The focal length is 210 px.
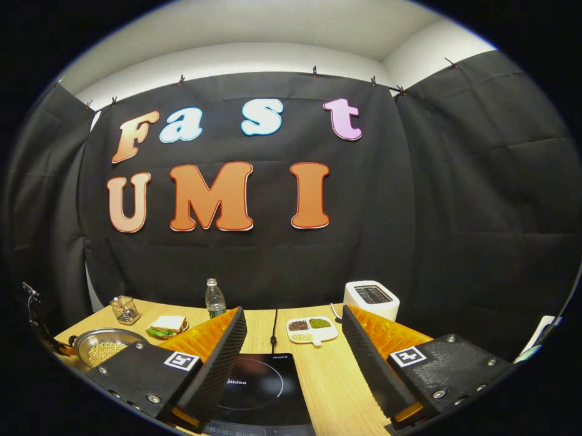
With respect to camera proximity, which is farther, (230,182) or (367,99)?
(367,99)

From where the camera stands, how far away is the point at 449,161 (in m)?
0.678

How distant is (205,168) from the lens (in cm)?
78.3

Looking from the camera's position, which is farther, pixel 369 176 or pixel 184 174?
pixel 369 176

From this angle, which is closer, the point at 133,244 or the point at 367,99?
the point at 133,244

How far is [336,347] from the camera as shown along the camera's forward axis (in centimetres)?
44.7

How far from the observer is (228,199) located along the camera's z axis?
80.4cm

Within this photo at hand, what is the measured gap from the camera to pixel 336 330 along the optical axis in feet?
1.738

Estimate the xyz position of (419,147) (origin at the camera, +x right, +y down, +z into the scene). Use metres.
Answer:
(0.682, -0.430, 0.848)

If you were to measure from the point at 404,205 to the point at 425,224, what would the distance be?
0.501 ft

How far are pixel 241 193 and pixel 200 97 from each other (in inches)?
25.18

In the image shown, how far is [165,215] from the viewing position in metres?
0.761

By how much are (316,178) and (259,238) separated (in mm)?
382

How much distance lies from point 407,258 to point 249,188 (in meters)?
0.860

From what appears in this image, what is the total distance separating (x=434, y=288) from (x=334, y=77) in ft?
4.538

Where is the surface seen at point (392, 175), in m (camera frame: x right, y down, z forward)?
(0.505, -0.245, 0.893)

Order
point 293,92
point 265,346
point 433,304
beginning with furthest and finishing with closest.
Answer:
point 293,92
point 433,304
point 265,346

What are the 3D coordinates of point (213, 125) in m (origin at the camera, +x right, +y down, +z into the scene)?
(-0.354, -0.483, 0.784)

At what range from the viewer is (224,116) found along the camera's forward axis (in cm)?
79.0

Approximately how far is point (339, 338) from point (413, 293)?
1.988ft

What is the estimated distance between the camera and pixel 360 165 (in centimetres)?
88.5

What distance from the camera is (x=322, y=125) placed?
0.868 m

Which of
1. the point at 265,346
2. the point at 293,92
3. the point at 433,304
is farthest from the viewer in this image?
the point at 293,92
